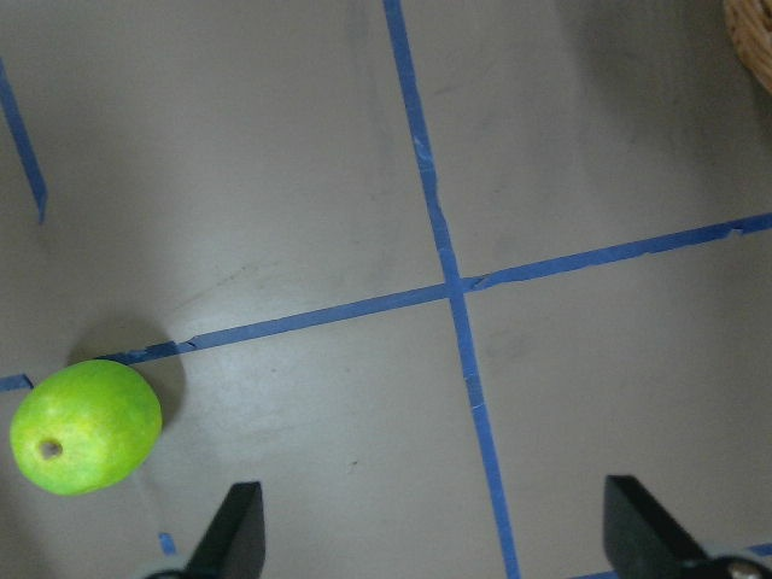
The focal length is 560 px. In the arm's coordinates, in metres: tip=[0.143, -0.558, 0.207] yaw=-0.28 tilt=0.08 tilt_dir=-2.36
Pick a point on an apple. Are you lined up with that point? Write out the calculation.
Apple: at (87, 427)
Where the gripper would land: (419, 320)
Offset right in the picture: about -0.195 m
Offset up in the picture: about -0.047 m
Picture right, in the arm's axes = (cos(yaw), sin(yaw)) = (cos(-0.28), sin(-0.28)) = (0.961, -0.276)
Picture up, in the arm's axes = (-sin(yaw), cos(yaw)) = (0.276, 0.961)
Move = offset right * picture right + offset up * picture up = -0.195 * (0.961, -0.276) + (-0.047) * (0.276, 0.961) = (-0.200, 0.009) m
New position = tip + move = (0.143, -0.558) + (-0.200, 0.009) = (-0.057, -0.549) m
Distance to move = sqrt((-0.200)^2 + 0.009^2) = 0.200 m
Lined up (within 0.02 m)? 0.200 >= 0.02, so no
